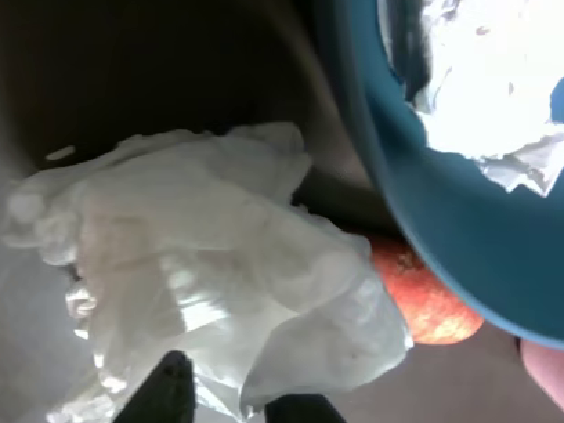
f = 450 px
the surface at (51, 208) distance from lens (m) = 0.082
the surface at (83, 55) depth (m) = 0.100
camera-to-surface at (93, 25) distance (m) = 0.099
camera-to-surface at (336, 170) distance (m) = 0.133
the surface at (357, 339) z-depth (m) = 0.081
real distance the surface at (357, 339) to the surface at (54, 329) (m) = 0.089
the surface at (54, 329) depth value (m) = 0.122
